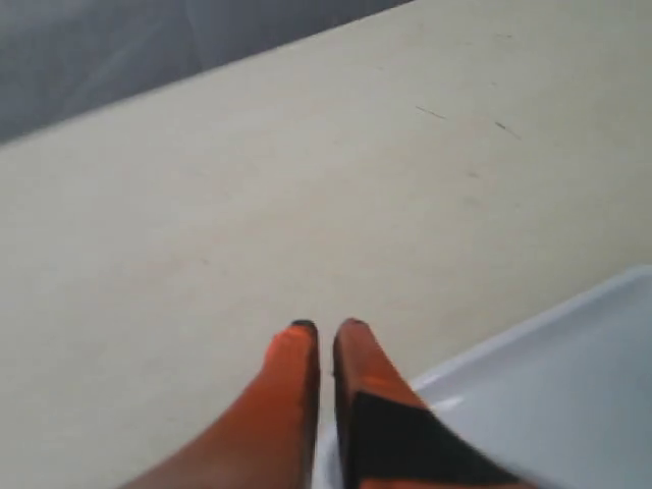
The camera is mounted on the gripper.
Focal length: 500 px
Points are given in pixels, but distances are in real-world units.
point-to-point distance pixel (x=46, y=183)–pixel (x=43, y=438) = 187mm
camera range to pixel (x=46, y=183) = 380mm
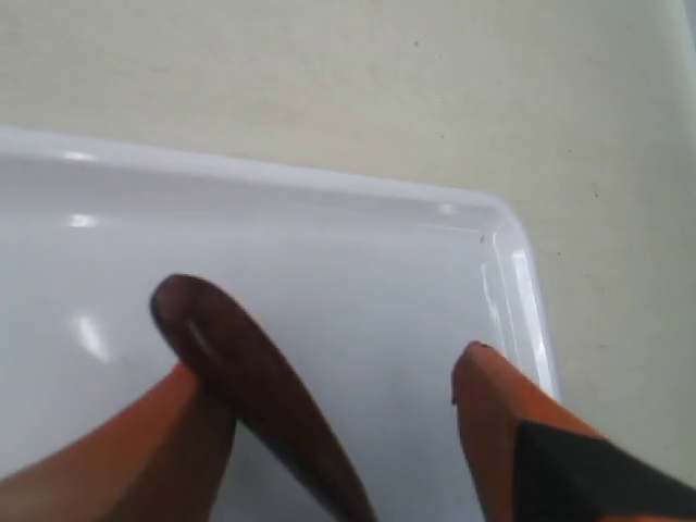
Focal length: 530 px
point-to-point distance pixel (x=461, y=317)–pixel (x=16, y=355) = 154mm
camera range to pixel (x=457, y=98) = 255mm
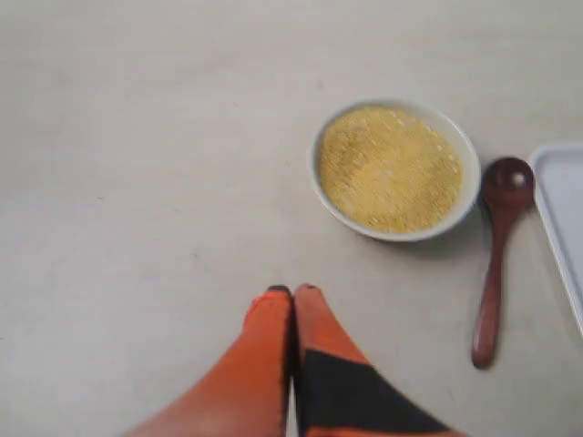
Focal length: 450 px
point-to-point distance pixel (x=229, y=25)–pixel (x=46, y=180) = 231mm
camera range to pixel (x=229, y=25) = 461mm
